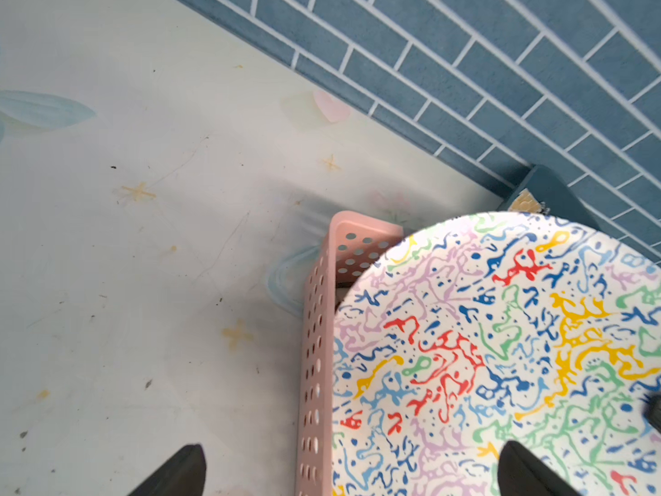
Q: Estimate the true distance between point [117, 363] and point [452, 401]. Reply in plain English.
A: A string stretched from point [117, 363] to point [452, 401] would measure 8.9 in.
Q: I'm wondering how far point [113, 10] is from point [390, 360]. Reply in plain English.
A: Measured point to point, point [390, 360] and point [113, 10] are 16.5 in apart.
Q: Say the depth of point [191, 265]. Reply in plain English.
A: Point [191, 265] lies at roughly 9.9 in from the camera.
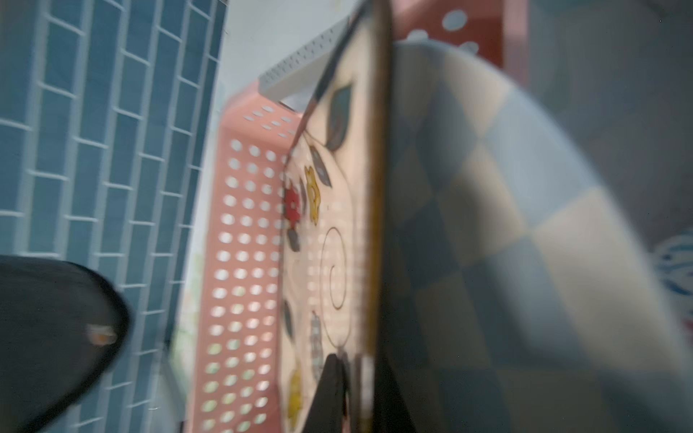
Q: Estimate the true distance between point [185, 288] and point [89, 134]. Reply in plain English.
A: A string stretched from point [185, 288] to point [89, 134] would measure 12.0 in.
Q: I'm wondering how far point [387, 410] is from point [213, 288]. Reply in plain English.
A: Measured point to point, point [213, 288] and point [387, 410] are 7.5 in apart.
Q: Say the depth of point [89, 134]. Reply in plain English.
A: Point [89, 134] lies at roughly 16.0 in from the camera.
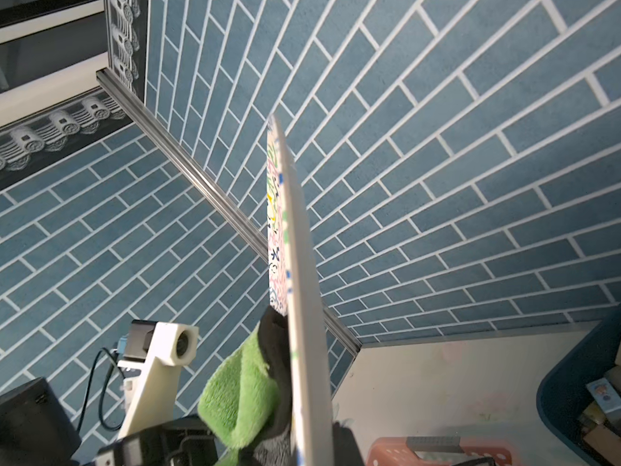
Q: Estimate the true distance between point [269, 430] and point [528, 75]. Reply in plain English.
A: A string stretched from point [269, 430] to point [528, 75] would measure 15.8 in.
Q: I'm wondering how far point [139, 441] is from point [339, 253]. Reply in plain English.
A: Measured point to point, point [339, 253] and point [139, 441] are 22.1 in apart.
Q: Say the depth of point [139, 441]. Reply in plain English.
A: Point [139, 441] lies at roughly 7.2 in from the camera.
